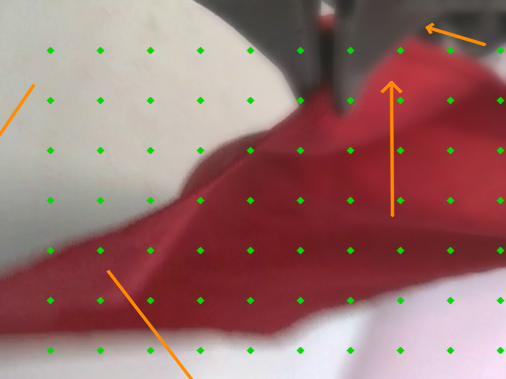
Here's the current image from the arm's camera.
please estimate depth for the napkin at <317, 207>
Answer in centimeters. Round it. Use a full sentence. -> From the lens, the napkin at <317, 207> is about 30 cm away.
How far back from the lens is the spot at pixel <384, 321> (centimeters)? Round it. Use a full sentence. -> The camera is separated from the spot at pixel <384, 321> by 95 cm.
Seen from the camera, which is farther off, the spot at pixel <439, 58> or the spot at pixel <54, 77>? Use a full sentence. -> Between the spot at pixel <439, 58> and the spot at pixel <54, 77>, the one lying at greater depth is the spot at pixel <54, 77>.
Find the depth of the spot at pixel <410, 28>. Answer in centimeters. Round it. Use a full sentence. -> Looking through the camera, the spot at pixel <410, 28> is about 8 cm away.
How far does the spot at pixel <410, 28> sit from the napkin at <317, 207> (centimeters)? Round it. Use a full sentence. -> The Euclidean distance from the napkin at <317, 207> to the spot at pixel <410, 28> measures 22 cm.
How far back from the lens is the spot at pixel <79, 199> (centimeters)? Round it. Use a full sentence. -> Measured from the camera, the spot at pixel <79, 199> is 47 cm away.
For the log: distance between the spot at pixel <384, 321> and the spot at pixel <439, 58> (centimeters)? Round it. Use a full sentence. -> From the spot at pixel <384, 321> to the spot at pixel <439, 58> it is 84 cm.
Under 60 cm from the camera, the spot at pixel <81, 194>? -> Yes
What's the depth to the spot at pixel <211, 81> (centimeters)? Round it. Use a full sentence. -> From where the picture was taken, the spot at pixel <211, 81> is about 51 cm away.
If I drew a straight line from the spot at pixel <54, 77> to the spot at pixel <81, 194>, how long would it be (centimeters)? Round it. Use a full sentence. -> The estimated distance from the spot at pixel <81, 194> to the spot at pixel <54, 77> is 11 cm.
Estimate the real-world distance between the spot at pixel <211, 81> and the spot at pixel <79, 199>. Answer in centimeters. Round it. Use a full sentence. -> Measured point to point, the spot at pixel <211, 81> and the spot at pixel <79, 199> are 17 cm apart.
